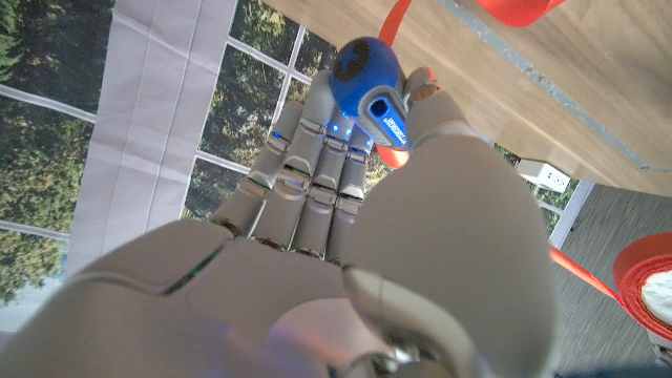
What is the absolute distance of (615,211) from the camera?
1.458 m

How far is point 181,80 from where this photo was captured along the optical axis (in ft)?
1.349

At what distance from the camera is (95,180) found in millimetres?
405

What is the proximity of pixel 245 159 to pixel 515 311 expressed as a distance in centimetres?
48.6

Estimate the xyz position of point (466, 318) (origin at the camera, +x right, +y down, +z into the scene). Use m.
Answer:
(0.024, 0.022, 0.045)

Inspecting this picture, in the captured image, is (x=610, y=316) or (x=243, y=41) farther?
(x=610, y=316)

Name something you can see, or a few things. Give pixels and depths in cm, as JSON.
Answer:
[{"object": "blue-handled screwdriver", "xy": [368, 88], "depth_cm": 9.9}]

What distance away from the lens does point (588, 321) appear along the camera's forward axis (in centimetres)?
144.9

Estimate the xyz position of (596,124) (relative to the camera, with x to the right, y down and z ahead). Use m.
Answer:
(0.409, -0.107, 0.372)

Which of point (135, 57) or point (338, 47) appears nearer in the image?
point (135, 57)

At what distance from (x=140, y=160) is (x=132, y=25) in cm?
19.9

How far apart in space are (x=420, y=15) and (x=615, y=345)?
2.062 m

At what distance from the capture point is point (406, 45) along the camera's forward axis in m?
0.371

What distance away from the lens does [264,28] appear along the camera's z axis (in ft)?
1.416

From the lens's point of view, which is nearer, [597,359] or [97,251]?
[97,251]

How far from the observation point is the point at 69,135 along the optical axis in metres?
0.383

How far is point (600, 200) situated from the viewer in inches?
60.44

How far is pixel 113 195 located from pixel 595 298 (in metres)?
2.317
